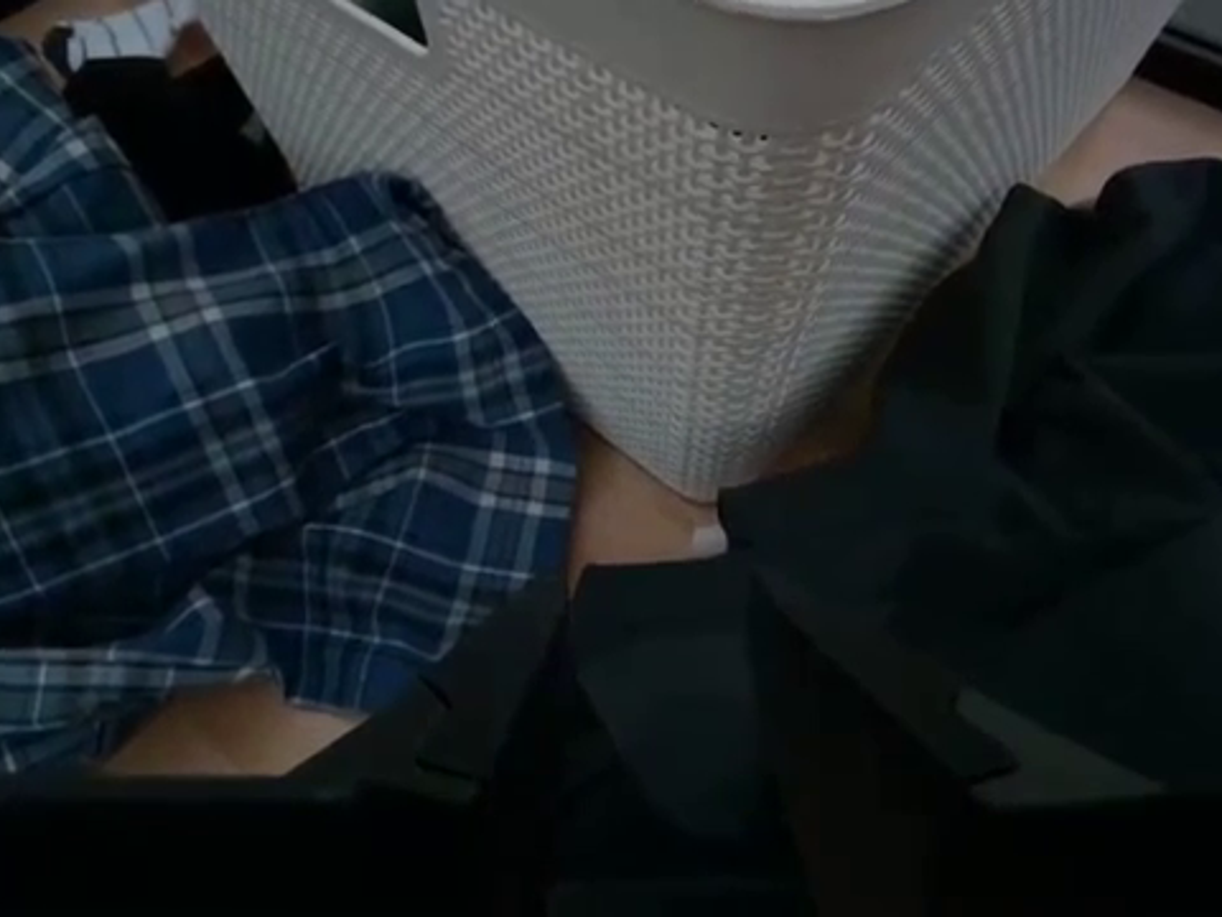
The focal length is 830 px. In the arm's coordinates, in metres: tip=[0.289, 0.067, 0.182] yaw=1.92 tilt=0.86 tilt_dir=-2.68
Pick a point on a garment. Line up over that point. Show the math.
Garment: at (1136, 434)
Spot straight below the gripper: (676, 750)
Error right in the picture ≈ 0.128 m
Error up in the picture ≈ 0.078 m
Picture right, in the arm's axes = (cos(yaw), sin(yaw)) = (cos(1.92), sin(1.92)) = (-0.342, 0.940)
Picture up, in the arm's axes = (-sin(yaw), cos(yaw)) = (-0.940, -0.342)
Move = error right × picture right + error up × picture up = 0.128 × (-0.342, 0.940) + 0.078 × (-0.940, -0.342) = (-0.117, 0.094) m
New position = tip + move = (0.289, 0.067) + (-0.117, 0.094) = (0.172, 0.161) m
Distance to move = √((-0.117)² + 0.094²) = 0.150 m
Lined up before the move (within 0.02 m)? 0.150 ≥ 0.02, so no
